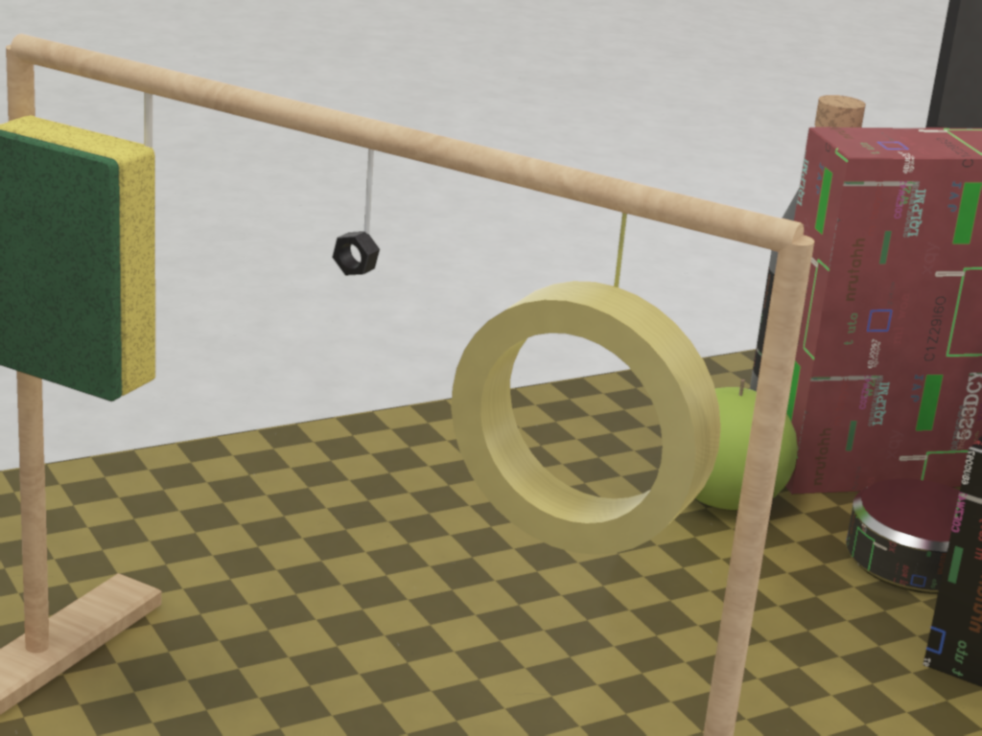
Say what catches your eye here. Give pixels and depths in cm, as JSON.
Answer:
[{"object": "can", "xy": [902, 532], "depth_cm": 103.3}, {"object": "sponge", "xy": [77, 257], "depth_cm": 75.8}]

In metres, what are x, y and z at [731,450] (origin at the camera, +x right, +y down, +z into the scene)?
(0.144, 0.050, 1.073)

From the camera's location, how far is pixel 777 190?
389.6 centimetres

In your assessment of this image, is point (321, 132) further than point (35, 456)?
No

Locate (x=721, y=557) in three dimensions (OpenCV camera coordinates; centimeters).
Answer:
(13.7, 11.2, 106.1)

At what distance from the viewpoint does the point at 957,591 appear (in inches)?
37.20

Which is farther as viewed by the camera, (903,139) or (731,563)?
(903,139)

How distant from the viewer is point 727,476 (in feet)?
3.533

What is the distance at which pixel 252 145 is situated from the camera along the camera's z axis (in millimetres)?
3892

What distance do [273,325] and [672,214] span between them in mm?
2409

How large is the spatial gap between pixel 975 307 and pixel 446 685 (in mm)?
428

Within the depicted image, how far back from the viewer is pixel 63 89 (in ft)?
13.643

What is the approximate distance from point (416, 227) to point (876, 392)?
2427 mm

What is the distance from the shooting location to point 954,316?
1.112 metres

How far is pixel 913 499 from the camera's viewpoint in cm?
107.1

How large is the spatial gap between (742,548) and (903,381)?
48.4cm

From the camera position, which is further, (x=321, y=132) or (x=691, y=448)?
(x=321, y=132)

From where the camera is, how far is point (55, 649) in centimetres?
89.9
